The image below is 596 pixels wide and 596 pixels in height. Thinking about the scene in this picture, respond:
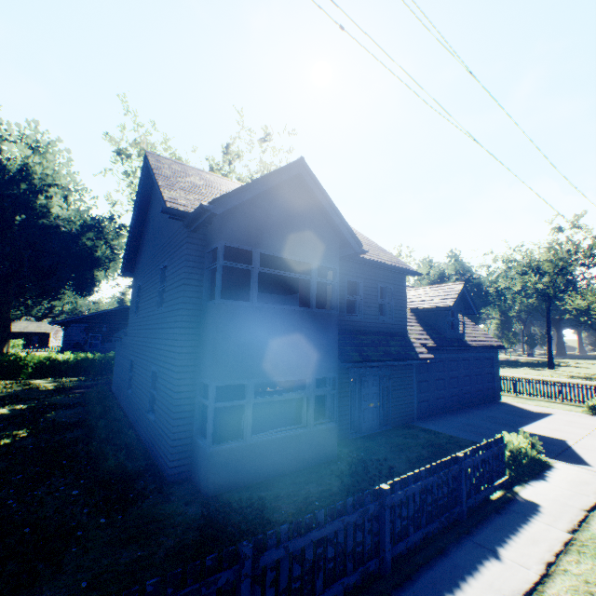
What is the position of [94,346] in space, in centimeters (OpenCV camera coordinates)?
(-2648, 636, 3878)

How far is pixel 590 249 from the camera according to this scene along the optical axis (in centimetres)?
4325

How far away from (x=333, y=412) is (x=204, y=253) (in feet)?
20.4

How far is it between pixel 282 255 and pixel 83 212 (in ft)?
108

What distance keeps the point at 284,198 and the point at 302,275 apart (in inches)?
92.2

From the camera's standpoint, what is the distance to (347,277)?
11797 millimetres

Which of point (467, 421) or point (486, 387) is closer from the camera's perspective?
point (467, 421)

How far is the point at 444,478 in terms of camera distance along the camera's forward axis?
5977mm

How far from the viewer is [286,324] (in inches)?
336

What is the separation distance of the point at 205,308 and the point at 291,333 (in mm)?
2484

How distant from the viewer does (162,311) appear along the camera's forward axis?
979cm

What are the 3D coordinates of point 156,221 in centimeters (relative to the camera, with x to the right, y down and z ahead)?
(-580, -316, 1224)

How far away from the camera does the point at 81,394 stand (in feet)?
57.8

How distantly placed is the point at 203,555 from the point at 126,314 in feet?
107

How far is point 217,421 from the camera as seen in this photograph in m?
7.43

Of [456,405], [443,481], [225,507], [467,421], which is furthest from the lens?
[456,405]

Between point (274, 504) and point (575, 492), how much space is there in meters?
7.30

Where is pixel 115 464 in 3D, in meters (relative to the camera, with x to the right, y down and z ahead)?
(-4.59, 4.19, 7.51)

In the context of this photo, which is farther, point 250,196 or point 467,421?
point 467,421

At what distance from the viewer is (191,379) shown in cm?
796

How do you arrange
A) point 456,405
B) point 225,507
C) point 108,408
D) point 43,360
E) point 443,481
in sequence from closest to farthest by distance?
point 443,481 < point 225,507 < point 108,408 < point 456,405 < point 43,360

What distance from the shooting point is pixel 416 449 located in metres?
10.1

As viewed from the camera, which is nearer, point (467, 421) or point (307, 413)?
point (307, 413)
